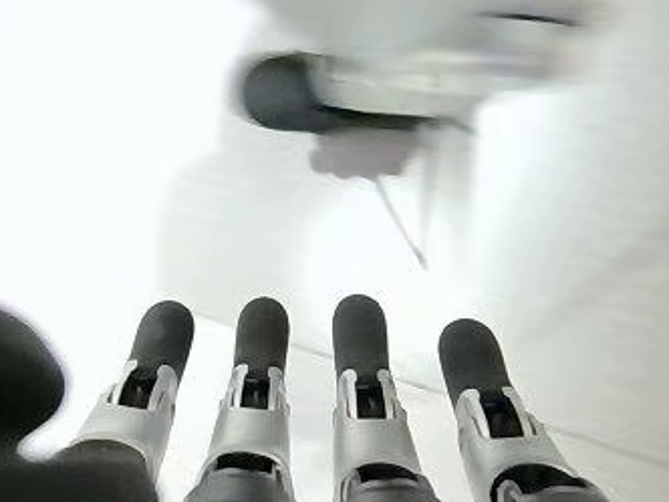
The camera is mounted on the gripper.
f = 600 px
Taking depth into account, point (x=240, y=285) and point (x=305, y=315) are 0.065 m apart.
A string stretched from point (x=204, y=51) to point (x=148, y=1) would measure 0.064 m.
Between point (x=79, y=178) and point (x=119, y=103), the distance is 0.078 m.
